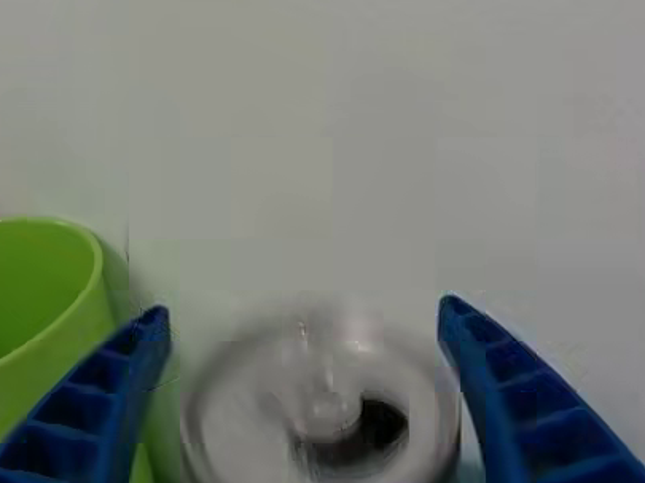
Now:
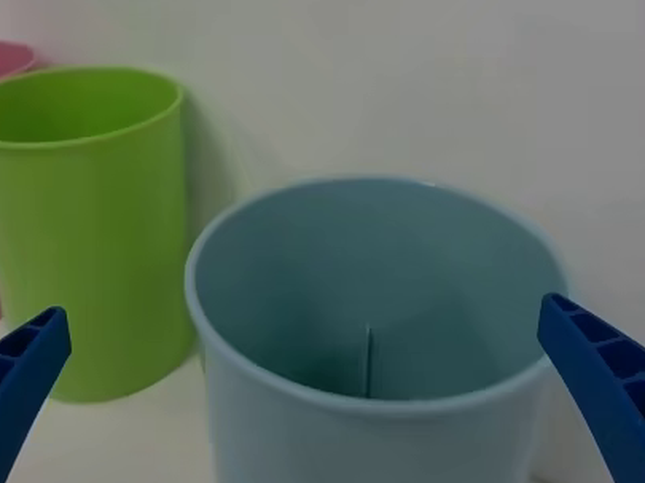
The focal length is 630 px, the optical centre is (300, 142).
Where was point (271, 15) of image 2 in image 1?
[198, 160]
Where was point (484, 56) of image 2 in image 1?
[495, 229]
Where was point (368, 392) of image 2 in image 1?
out of view
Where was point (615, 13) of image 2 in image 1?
out of view
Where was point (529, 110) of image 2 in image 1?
[569, 305]
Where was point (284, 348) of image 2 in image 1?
out of view
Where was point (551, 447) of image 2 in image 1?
out of view
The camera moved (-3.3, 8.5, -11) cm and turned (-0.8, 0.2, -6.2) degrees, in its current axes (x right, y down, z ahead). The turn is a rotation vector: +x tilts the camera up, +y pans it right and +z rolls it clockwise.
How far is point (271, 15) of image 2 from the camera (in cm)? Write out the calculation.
Same point in image 1: (198, 160)
Lens distortion: small
Corrected for the turn = (198, 160) rotated by (0.8, -0.2, 6.2) degrees = (195, 140)
Disparity in y = 140 − 15 = 125 px
Pixels from centre = 140 − 142 = -2 px
Depth = (focal length × move down − pixels from centre × move ahead) ÷ disparity = (630 × 8.5 − (-2) × (-11)) ÷ 125 = (5355 − 22) ÷ 125 = 5333 ÷ 125 = 42.7 cm
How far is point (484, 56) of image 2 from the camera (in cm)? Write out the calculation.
Same point in image 1: (495, 229)
Lens distortion: small
Corrected for the turn = (495, 229) rotated by (0.8, -0.2, 6.2) degrees = (482, 240)
Disparity in y = 240 − 56 = 184 px
Pixels from centre = 240 − 142 = 98 px
Depth = (focal length × move down − pixels from centre × move ahead) ÷ disparity = (630 × 8.5 − 98 × (-11)) ÷ 184 = (5355 − (-1078)) ÷ 184 = 6433 ÷ 184 = 35.0 cm
